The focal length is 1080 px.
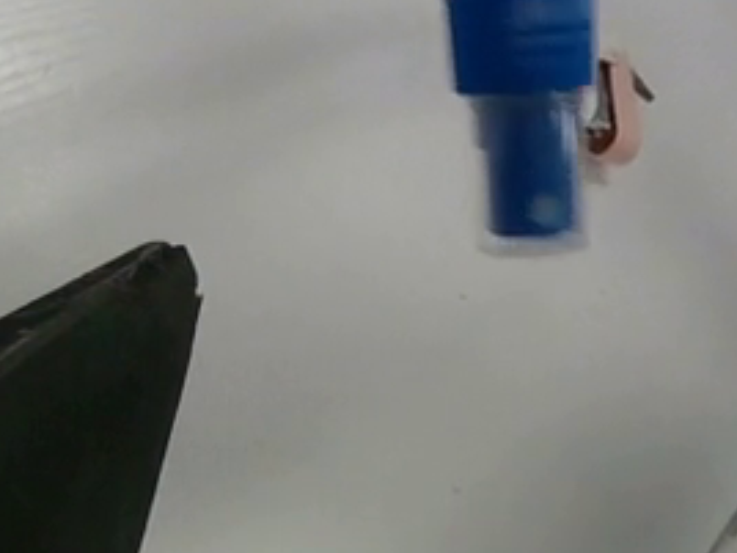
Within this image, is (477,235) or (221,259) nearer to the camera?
(221,259)

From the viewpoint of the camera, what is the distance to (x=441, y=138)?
413 millimetres

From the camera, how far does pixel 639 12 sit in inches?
21.14

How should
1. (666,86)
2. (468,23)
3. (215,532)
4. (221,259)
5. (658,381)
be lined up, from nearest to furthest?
1. (468,23)
2. (215,532)
3. (221,259)
4. (658,381)
5. (666,86)

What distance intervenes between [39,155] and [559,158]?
0.195 m

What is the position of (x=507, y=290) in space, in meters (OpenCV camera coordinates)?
(0.053, 0.005, 0.412)

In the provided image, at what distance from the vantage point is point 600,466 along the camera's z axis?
0.415m

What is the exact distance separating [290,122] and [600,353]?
16.0 cm

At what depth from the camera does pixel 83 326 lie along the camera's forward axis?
0.121m

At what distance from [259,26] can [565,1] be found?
0.786 ft

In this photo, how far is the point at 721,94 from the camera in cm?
56.5

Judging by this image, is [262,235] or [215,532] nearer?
[215,532]

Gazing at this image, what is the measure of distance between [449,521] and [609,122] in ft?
0.618

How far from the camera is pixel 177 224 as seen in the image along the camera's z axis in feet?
1.088

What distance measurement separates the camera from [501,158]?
15.7 cm

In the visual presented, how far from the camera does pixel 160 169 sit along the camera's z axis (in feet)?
1.092

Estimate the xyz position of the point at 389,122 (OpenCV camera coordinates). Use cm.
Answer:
(0.8, -5.7, 39.9)

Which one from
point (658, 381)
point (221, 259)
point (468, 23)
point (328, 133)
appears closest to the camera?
point (468, 23)

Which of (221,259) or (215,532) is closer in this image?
(215,532)

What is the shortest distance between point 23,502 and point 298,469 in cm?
22.6

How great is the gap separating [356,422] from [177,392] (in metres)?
0.202

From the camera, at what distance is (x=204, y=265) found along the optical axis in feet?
1.092

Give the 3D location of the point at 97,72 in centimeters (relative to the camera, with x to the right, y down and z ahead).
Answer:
(-8.0, -6.1, 32.9)
